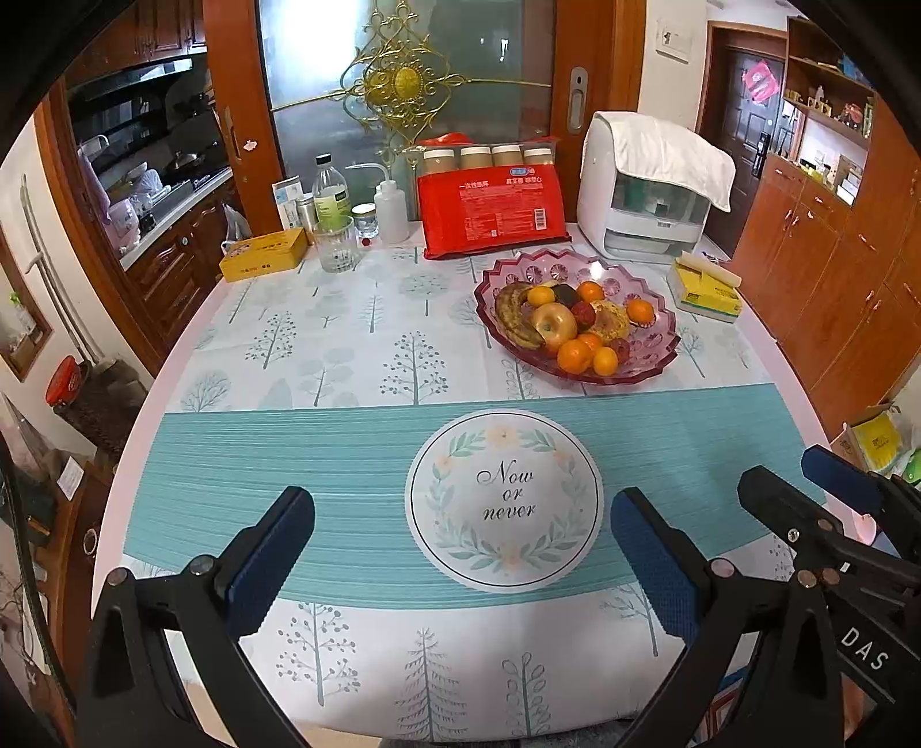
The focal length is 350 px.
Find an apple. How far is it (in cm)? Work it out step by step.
Pixel: (554, 320)
Endpoints: (540, 334), (573, 315)
Apparent size = sqrt((573 - 540)^2 + (334 - 315)^2) = 38 px
True size: about 4.6 cm
Depth = focal length * true size / apparent size = 350 * 4.6 / 38 = 42.4 cm
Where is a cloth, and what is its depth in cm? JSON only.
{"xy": [654, 149], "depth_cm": 43.0}
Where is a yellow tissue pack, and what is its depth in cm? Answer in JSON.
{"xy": [273, 253], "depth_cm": 59.7}
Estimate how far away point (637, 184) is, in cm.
49.3
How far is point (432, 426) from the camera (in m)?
0.397
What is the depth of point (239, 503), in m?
0.330
